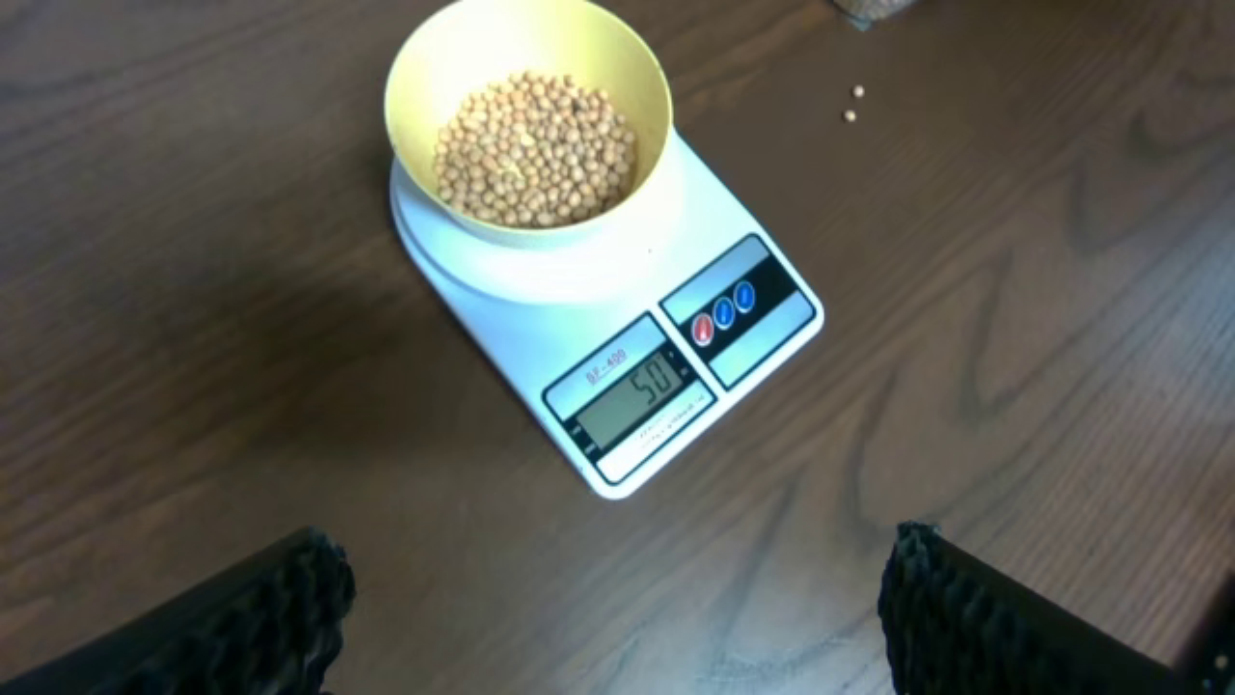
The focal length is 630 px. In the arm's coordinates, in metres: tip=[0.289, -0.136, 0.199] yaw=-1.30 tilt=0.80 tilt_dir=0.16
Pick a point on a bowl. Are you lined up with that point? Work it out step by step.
Bowl: pixel (487, 39)
Going straight down, the gripper lands at: (568, 568)
Offset right in the image ~ -0.049 m
Offset up in the image ~ 0.225 m
Image right, in the arm's axes = (cos(yaw), sin(yaw)) = (cos(-1.30), sin(-1.30)) = (0.267, -0.964)
Image up, in the arm's axes = (-sin(yaw), cos(yaw)) = (0.964, 0.267)
Move = offset right * image right + offset up * image up = -0.049 * (0.267, -0.964) + 0.225 * (0.964, 0.267) = (0.204, 0.107) m
New position = tip + move = (0.289, -0.136) + (0.204, 0.107) = (0.493, -0.029) m
Distance to move = sqrt(0.204**2 + 0.107**2) = 0.230 m
Lined up (within 0.02 m)? 0.230 >= 0.02, so no
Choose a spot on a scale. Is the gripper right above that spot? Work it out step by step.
Scale: pixel (631, 327)
Going straight down, the gripper lands at: (568, 568)
Offset right in the image ~ 0.025 m
Offset up in the image ~ 0.109 m
Image right, in the arm's axes = (cos(yaw), sin(yaw)) = (cos(-1.30), sin(-1.30)) = (0.267, -0.964)
Image up, in the arm's axes = (-sin(yaw), cos(yaw)) = (0.964, 0.267)
Move = offset right * image right + offset up * image up = 0.025 * (0.267, -0.964) + 0.109 * (0.964, 0.267) = (0.112, 0.005) m
New position = tip + move = (0.289, -0.136) + (0.112, 0.005) = (0.401, -0.131) m
Distance to move = sqrt(0.112**2 + 0.005**2) = 0.112 m
Lined up (within 0.02 m)? 0.112 >= 0.02, so no
